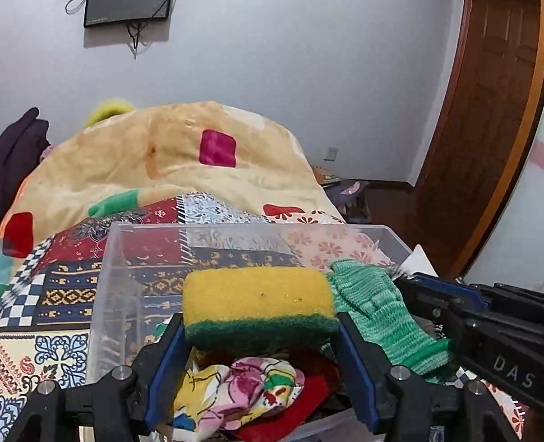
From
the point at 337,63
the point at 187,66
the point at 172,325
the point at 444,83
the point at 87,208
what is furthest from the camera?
the point at 444,83

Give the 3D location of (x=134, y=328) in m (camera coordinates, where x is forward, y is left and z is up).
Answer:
(0.178, 0.103, -0.079)

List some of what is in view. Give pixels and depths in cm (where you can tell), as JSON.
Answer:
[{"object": "floral cloth", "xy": [245, 390], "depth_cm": 8.4}, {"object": "clear plastic bin", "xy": [137, 246]}, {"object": "red cloth", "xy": [286, 421], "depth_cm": 8.9}, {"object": "yellow sponge", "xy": [259, 306], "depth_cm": 10.1}]

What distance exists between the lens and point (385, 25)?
129.1 centimetres

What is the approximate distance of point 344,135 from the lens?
1.69 metres

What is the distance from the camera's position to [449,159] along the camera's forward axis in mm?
1697

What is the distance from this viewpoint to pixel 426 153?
192.6cm

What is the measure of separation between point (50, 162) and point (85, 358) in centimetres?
55.6

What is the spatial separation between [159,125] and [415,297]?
23.03 inches

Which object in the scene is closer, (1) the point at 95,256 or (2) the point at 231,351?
(2) the point at 231,351

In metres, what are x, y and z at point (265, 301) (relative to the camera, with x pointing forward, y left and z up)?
(0.103, 0.002, -0.031)

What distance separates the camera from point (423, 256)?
0.20 metres

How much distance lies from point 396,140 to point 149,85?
1.66 metres

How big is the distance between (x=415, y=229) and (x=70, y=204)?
6.141 ft

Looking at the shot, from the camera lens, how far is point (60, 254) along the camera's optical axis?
243 mm

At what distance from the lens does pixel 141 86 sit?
3.681ft

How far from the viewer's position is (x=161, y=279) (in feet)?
0.72

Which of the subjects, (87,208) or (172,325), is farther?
(87,208)
